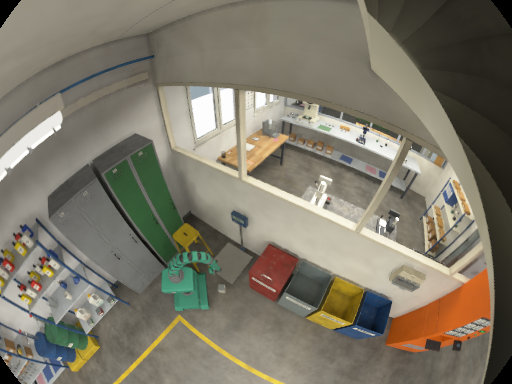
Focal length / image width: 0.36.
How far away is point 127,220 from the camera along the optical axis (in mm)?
2015

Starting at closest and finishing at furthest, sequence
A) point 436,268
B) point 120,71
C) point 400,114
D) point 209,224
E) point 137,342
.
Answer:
point 400,114
point 436,268
point 120,71
point 137,342
point 209,224

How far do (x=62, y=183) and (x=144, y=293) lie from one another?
6.140 ft

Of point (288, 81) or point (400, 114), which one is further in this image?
point (288, 81)

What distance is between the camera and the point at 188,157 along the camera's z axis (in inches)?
82.76

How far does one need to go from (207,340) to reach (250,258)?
1.321 metres

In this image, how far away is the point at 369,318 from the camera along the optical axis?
158.7 cm

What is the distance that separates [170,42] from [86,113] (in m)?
1.045

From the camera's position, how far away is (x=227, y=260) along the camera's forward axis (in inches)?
97.75

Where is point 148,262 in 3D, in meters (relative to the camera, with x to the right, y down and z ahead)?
(-1.439, 0.943, 2.032)

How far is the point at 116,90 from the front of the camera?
1268 mm

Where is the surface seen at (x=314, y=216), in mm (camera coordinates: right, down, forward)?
(505, 212, 1517)

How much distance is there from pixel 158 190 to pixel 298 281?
6.500ft

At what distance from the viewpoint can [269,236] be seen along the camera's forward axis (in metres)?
2.130

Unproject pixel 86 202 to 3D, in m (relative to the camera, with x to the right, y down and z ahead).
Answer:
(-1.469, 0.091, 1.102)

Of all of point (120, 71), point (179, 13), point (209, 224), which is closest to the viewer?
point (179, 13)

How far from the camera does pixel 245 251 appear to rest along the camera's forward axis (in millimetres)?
2683

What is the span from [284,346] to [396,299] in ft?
4.893

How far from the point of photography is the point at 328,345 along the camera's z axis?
162.1 cm

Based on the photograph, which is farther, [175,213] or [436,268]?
[175,213]

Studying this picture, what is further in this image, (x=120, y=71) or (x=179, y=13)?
(x=120, y=71)

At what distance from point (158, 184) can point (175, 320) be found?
178.6cm

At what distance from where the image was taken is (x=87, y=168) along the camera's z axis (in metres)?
1.240
